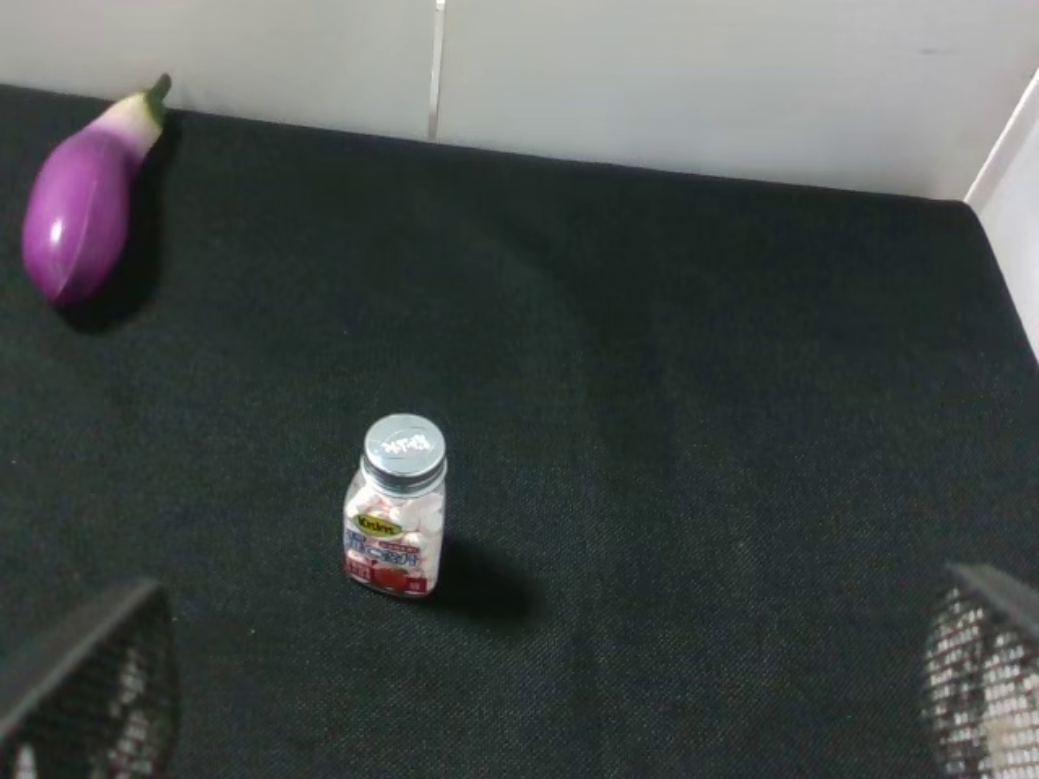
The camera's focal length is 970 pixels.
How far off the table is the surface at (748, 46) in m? Its height is 0.09 metres.
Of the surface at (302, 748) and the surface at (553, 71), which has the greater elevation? The surface at (553, 71) is higher.
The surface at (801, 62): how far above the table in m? It's 0.08 metres up.
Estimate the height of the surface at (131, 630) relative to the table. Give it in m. Its height is 0.28 metres.
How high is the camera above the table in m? The camera is at 0.37 metres.
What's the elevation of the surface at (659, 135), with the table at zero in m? It's 0.02 metres up.
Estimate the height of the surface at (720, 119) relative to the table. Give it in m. Its height is 0.04 metres.
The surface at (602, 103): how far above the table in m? It's 0.04 metres up.
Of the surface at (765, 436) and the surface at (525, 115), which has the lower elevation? It's the surface at (765, 436).
